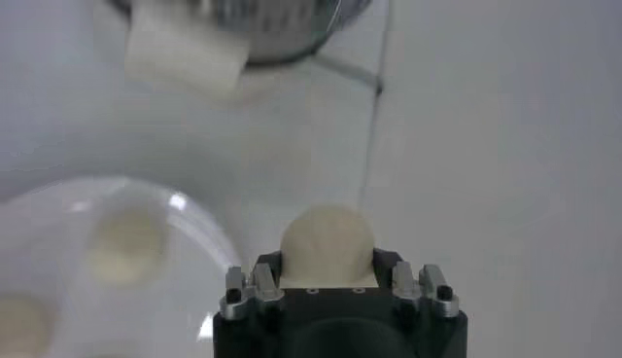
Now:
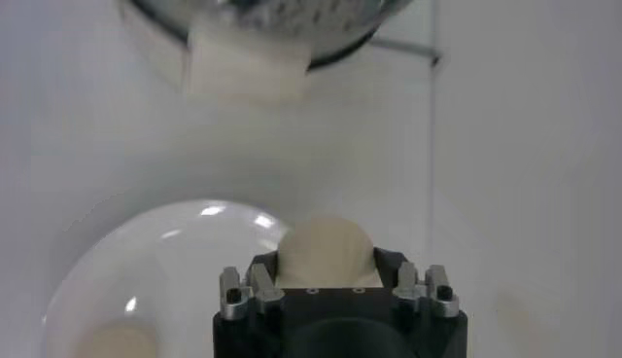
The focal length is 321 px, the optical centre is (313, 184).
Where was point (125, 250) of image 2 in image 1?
[28, 216]
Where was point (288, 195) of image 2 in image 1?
[218, 186]
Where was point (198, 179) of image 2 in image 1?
[126, 156]
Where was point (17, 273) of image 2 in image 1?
out of view
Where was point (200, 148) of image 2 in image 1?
[134, 126]
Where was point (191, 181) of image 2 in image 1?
[118, 157]
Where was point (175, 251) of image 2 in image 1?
[86, 225]
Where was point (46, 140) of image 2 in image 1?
out of view
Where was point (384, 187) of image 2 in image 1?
[315, 195]
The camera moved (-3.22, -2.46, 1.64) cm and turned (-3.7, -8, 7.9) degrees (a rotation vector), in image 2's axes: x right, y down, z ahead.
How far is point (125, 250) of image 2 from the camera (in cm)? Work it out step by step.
Match in image 1: (28, 216)
Lens distortion: small
Corrected for the turn = (28, 216) rotated by (3.7, 8, -7.9) degrees = (106, 225)
Shift in y = 225 − 250 = -25 px
Pixels from centre = 225 − 184 = 41 px
Depth = (focal length × move down − pixels from centre × move ahead) / shift = (321 × (-2.46) − 41 × 1.64) / (-25) = (-789.66 − 67.24) / (-25) = -856.9 / (-25) = 34.3 cm
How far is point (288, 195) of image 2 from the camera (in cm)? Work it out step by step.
Match in image 1: (218, 186)
Lens distortion: small
Corrected for the turn = (218, 186) rotated by (3.7, 8, -7.9) degrees = (265, 175)
Shift in x = 265 − 288 = -23 px
Pixels from centre = 265 − 313 = -48 px
Depth = (focal length × move right − pixels from centre × move ahead) / shift = (321 × (-3.22) − (-48) × 1.64) / (-23) = (-1033.62 − (-78.72)) / (-23) = -954.9 / (-23) = 41.5 cm
